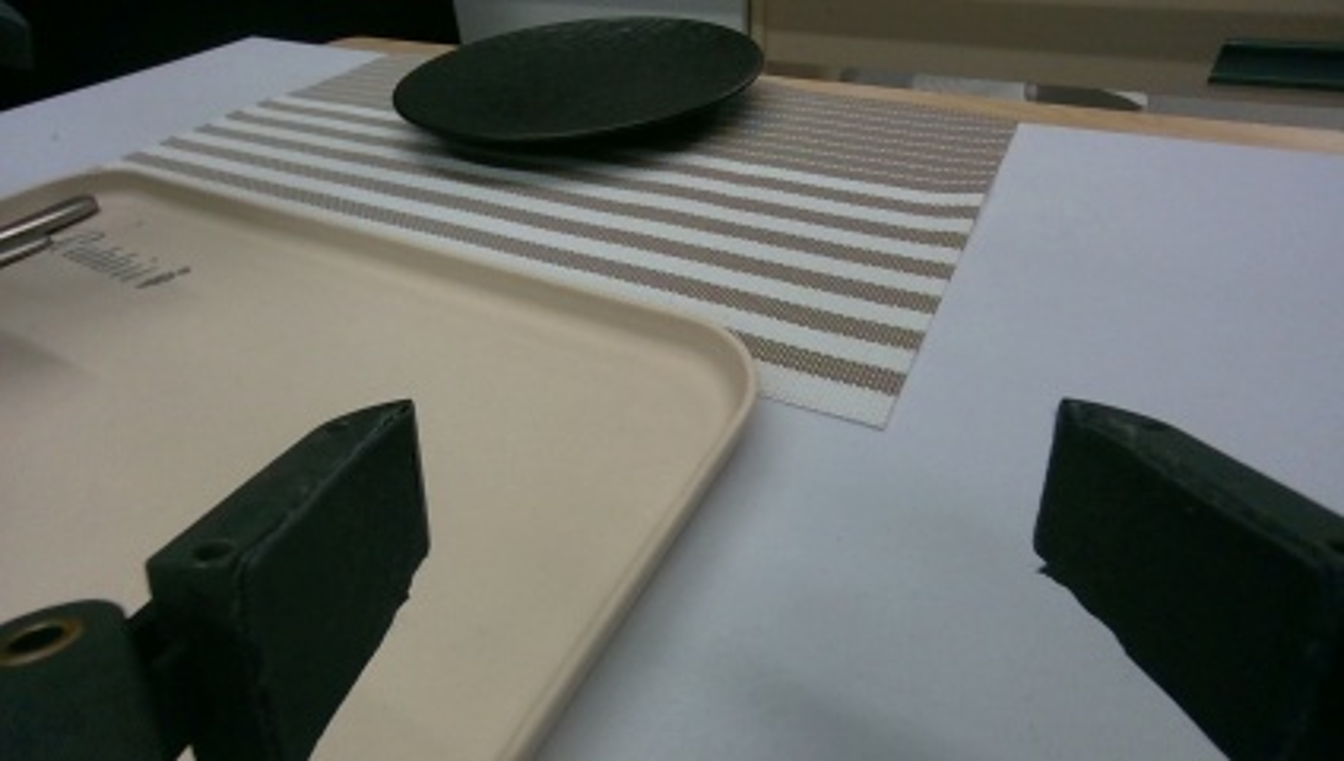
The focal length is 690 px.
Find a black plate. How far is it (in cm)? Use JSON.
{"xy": [575, 80], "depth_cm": 41.3}
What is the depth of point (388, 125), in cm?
40.3
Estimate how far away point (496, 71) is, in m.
0.422
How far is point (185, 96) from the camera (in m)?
0.481
